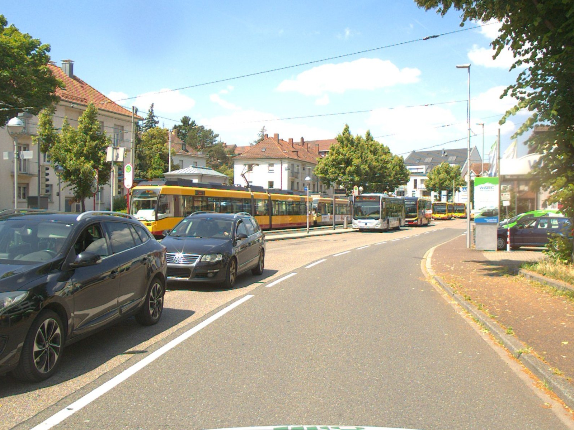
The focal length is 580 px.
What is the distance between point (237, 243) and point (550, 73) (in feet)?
27.2

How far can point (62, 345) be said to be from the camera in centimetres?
549

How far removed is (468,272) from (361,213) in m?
33.6

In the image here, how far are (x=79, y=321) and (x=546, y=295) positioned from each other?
8.18m

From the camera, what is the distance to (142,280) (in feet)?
24.2

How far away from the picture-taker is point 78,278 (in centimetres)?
601

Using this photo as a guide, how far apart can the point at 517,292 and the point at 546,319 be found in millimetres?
2727

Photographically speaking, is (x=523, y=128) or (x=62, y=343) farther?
(x=523, y=128)

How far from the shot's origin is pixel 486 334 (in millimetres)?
7669

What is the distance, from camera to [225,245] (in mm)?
11935

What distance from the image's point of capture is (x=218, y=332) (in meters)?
7.50

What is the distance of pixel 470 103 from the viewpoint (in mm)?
26947

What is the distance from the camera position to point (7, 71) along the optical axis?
80.7ft

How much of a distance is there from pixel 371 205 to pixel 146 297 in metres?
40.8

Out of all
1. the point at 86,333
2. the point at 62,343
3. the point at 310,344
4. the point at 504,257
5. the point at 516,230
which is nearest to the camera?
the point at 62,343

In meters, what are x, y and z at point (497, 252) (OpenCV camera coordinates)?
(8.59, 1.46, 23.71)

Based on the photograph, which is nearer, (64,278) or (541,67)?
(64,278)

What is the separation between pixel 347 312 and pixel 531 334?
9.36ft

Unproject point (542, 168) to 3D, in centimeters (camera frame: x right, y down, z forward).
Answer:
(594, -104, 1346)

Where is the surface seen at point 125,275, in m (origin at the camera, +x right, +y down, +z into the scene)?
(-1.89, 0.67, 6.77)

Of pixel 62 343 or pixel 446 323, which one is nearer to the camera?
pixel 62 343

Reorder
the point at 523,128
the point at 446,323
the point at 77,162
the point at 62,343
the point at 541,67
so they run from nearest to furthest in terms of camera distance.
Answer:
the point at 62,343 → the point at 446,323 → the point at 523,128 → the point at 541,67 → the point at 77,162

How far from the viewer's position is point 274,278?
13612mm
